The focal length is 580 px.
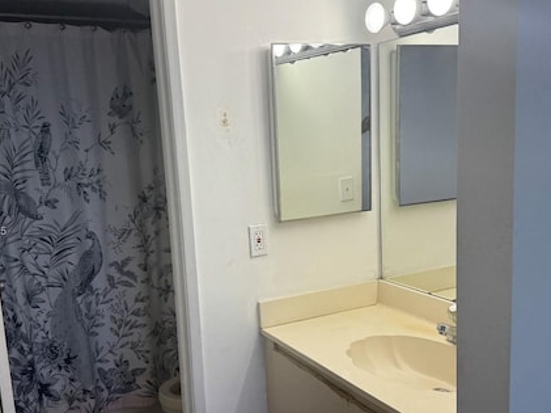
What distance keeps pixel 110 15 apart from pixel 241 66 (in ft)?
4.13

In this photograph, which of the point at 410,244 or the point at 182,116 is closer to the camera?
the point at 182,116

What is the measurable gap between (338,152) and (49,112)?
136cm

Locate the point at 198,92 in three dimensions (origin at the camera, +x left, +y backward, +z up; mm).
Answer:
(256, -1913, 375)

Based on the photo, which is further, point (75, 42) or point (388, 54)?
point (75, 42)

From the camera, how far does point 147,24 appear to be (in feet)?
9.59

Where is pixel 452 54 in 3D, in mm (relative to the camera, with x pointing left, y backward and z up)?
(-604, -2017, 518)

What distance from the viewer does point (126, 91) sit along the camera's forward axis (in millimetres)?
2792

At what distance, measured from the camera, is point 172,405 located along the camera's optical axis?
2614 mm

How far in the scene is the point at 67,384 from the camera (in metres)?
2.78

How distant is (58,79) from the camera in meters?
2.65

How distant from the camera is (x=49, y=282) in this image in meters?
2.69

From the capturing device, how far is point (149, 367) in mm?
2975

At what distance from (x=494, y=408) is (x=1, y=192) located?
2318mm

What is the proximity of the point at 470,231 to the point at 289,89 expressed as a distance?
4.23 ft

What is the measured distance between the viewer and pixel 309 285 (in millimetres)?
2195

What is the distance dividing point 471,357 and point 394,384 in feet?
2.39

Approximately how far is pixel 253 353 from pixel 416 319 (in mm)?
619

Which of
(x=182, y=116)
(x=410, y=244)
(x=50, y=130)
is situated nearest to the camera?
(x=182, y=116)

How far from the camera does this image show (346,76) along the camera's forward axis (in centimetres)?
219

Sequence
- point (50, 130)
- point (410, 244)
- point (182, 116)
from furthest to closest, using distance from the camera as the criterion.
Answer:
1. point (50, 130)
2. point (410, 244)
3. point (182, 116)

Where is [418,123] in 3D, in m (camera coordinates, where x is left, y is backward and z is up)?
(-0.53, -2.18, 0.31)
